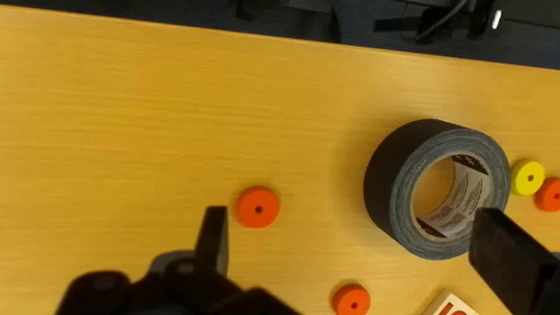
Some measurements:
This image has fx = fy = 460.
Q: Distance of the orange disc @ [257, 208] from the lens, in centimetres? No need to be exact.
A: 40 cm, roughly.
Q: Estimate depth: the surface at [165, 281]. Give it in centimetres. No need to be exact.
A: Roughly 11 cm from the viewpoint.
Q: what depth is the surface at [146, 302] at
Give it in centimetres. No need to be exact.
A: Looks like 11 cm.
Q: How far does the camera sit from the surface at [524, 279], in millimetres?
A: 130 mm.
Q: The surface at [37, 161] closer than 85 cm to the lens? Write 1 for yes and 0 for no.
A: 1
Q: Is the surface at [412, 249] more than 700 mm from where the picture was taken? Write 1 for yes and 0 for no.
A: 0
